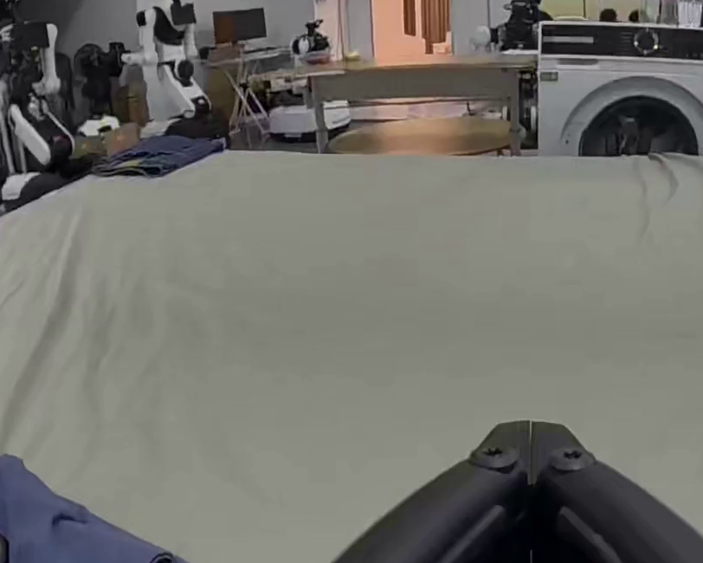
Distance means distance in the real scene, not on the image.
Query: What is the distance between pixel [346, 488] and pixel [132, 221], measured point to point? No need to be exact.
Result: 67 cm
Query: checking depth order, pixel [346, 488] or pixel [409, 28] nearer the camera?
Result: Pixel [346, 488]
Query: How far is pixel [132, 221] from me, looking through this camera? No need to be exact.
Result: 82 cm
